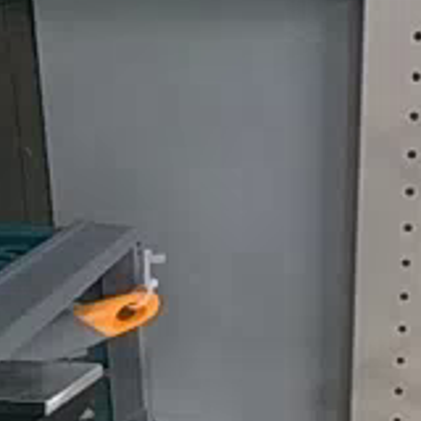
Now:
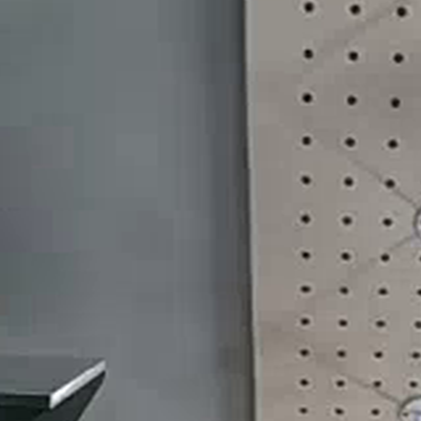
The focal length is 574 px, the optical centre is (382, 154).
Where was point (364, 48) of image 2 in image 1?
out of view
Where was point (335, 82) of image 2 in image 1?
out of view
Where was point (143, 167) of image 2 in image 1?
[260, 216]
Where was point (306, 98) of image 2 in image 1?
[411, 155]
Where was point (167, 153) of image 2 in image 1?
[281, 204]
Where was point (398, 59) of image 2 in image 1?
out of view
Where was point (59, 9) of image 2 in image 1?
[200, 79]
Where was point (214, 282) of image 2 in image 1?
[315, 324]
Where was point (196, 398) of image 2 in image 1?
out of view
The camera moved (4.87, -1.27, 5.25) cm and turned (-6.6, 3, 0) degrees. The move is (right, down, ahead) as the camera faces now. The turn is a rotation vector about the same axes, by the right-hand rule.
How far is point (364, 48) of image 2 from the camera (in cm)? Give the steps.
In image 1: out of view, so can't triangulate
Depth by eye ≈ 36.4 cm
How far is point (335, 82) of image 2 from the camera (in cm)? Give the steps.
In image 1: out of view, so can't triangulate
Depth by eye ≈ 37.1 cm
